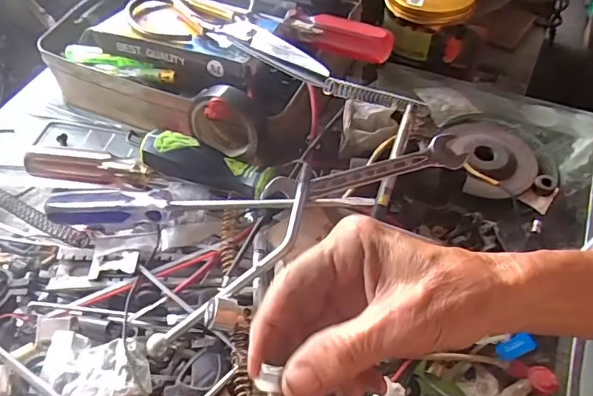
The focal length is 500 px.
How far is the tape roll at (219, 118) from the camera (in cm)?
37.2
